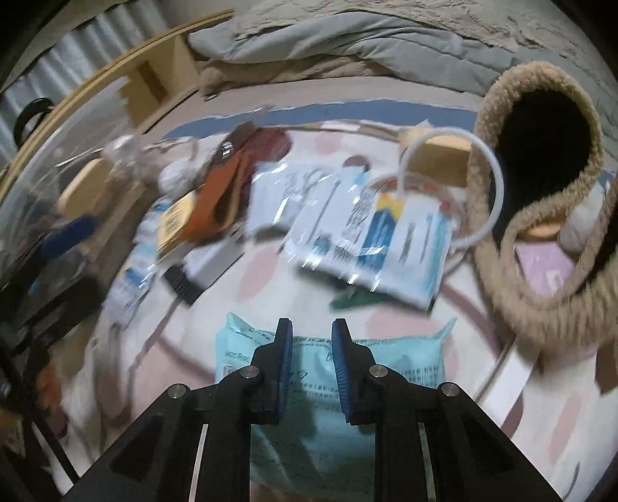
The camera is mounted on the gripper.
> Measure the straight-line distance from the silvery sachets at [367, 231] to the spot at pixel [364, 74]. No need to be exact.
That's roughly 0.46 m.
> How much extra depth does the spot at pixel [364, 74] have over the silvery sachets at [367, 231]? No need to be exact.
Looks like 0.27 m.
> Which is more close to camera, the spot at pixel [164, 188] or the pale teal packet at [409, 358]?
The pale teal packet at [409, 358], by the look of it.
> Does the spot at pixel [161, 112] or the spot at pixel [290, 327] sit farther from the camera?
The spot at pixel [161, 112], by depth.
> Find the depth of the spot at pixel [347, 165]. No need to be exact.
0.20 m.
